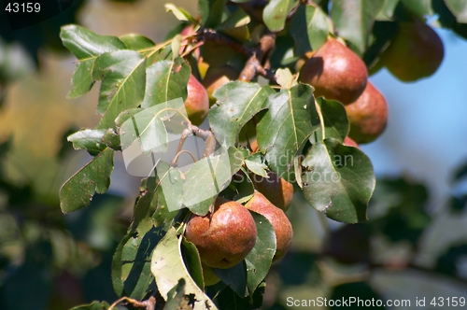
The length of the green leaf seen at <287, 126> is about 8.4 cm.
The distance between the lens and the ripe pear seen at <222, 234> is 66.9 cm.
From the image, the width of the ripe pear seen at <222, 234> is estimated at 5.4 cm.
